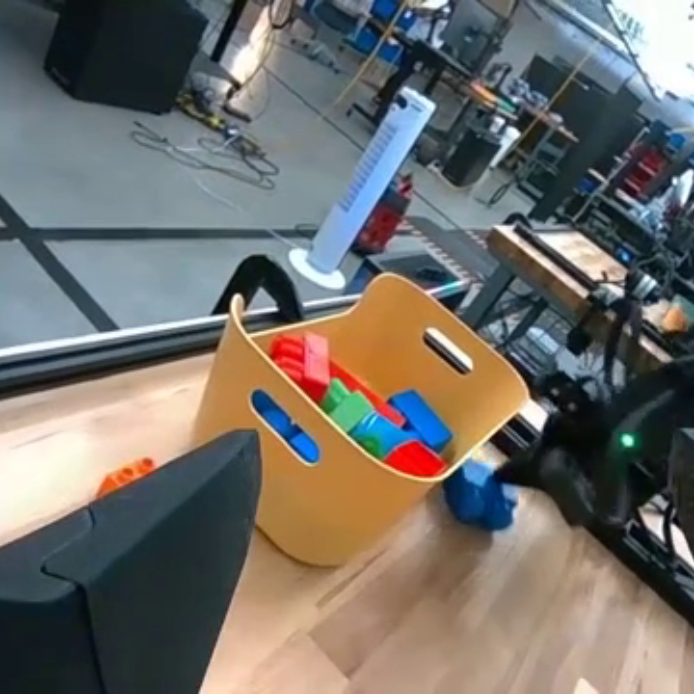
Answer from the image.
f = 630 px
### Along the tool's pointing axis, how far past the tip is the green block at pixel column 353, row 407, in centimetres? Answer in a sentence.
That'd be 31.7 centimeters.

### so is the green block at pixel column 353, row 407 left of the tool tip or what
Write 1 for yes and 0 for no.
1

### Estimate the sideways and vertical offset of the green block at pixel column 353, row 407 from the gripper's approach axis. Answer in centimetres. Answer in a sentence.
Move 5.5 centimeters to the left and 13.7 centimeters down.

